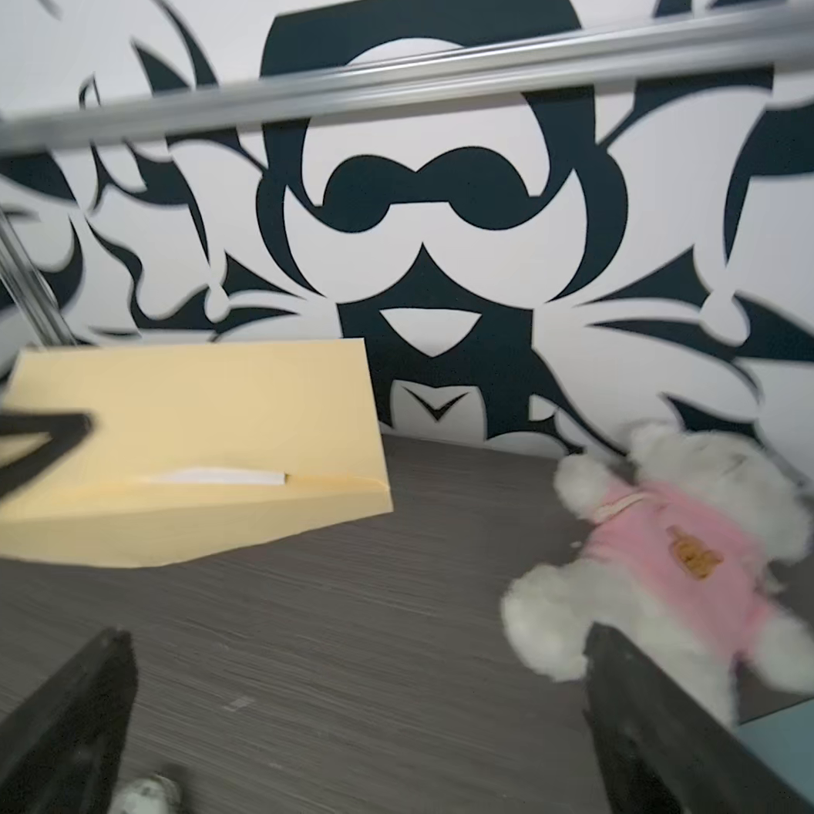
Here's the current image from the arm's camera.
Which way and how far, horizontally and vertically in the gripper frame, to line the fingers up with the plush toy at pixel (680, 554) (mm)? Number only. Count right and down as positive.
(245, 227)

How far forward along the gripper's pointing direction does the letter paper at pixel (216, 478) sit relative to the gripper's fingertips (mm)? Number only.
140

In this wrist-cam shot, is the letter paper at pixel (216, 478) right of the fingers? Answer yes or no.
No.

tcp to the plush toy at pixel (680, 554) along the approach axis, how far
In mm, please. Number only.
241

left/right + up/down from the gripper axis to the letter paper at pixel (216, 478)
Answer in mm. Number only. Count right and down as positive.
(-77, 76)

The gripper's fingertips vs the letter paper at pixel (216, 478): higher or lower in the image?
Lower.

